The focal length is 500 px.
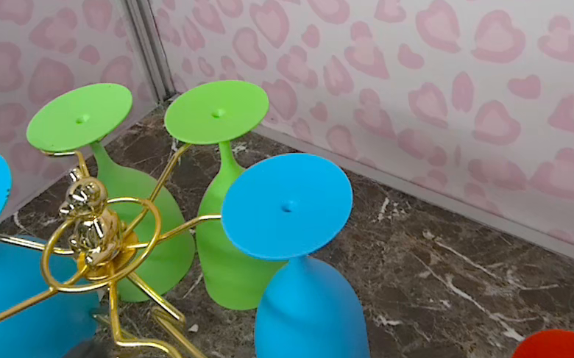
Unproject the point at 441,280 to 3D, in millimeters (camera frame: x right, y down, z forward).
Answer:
(186, 109, 597)

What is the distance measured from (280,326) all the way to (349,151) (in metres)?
0.469

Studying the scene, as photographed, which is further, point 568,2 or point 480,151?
point 480,151

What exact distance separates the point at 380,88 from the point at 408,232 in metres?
0.184

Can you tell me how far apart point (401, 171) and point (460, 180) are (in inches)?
3.67

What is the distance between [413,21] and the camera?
568 mm

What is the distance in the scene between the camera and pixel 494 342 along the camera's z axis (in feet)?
1.761

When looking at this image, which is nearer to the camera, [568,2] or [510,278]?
[568,2]

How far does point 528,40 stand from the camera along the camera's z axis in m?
0.493

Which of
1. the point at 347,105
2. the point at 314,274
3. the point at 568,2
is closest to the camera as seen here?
the point at 314,274

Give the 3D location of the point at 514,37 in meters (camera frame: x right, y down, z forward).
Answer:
(0.250, -0.143, 0.501)

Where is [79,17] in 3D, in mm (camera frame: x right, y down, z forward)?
(-337, -255, 832)

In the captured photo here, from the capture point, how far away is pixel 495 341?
21.18 inches

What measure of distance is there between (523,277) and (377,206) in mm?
202

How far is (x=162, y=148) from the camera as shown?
855 mm

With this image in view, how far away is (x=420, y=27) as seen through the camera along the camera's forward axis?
0.568m

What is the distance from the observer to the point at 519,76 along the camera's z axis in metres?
0.525

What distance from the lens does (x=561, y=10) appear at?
453 mm

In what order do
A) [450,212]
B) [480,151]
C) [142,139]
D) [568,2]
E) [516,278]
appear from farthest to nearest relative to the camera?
[142,139]
[450,212]
[480,151]
[516,278]
[568,2]

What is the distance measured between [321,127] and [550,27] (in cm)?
39.1

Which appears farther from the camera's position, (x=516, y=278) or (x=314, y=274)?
(x=516, y=278)

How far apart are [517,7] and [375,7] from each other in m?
0.176

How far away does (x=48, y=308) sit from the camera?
38.0 cm
